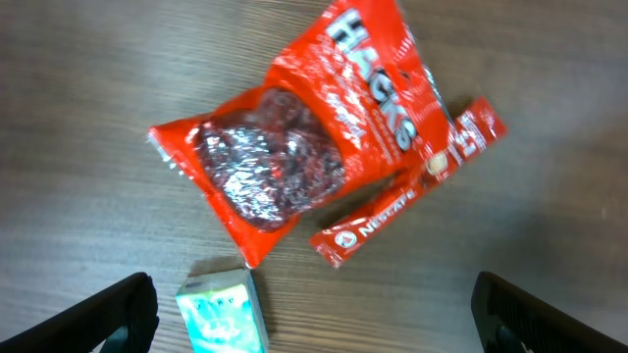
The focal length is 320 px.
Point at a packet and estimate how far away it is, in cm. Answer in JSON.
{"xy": [340, 124], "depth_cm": 18.4}
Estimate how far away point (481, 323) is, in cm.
9.1
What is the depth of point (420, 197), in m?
0.238
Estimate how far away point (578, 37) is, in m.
0.213
